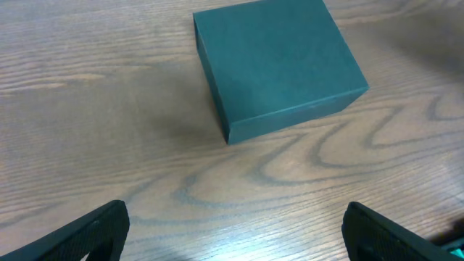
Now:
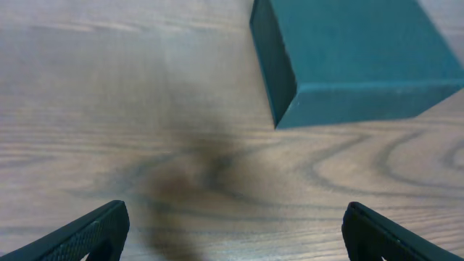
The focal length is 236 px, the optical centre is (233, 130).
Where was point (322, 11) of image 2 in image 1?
[246, 48]
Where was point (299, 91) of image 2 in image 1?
[232, 126]
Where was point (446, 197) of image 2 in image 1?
[364, 173]
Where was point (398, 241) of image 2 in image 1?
on the gripper
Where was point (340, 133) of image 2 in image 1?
[280, 137]
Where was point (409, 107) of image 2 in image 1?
[331, 108]
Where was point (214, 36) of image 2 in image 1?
[168, 68]
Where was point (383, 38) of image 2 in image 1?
[298, 63]
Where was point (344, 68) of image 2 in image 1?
[265, 99]
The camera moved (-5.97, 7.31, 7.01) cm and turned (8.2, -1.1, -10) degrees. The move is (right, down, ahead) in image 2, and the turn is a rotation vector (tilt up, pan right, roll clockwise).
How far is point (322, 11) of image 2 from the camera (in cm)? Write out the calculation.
Match in image 1: (246, 48)
Lens distortion: small
With the camera's turn undone = (246, 48) rotated by (-8.2, 1.1, 10) degrees = (261, 88)
Shift in y = 88 - 11 = 77 px
Pixels from centre = 88 - 130 = -42 px
Depth = (focal length * move down - pixels from centre * move ahead) / shift = (236 * 7.31 - (-42) * 7.01) / 77 = (1725.16 - (-294.42)) / 77 = 2019.58 / 77 = 26.2 cm
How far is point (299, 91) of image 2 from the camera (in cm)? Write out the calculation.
Match in image 1: (232, 126)
Lens distortion: small
With the camera's turn undone = (232, 126) rotated by (-8.2, 1.1, 10) degrees = (234, 160)
Shift in y = 160 - 91 = 69 px
Pixels from centre = 160 - 130 = 30 px
Depth = (focal length * move down - pixels from centre * move ahead) / shift = (236 * 7.31 - 30 * 7.01) / 69 = (1725.16 - 210.3) / 69 = 1514.86 / 69 = 22.0 cm
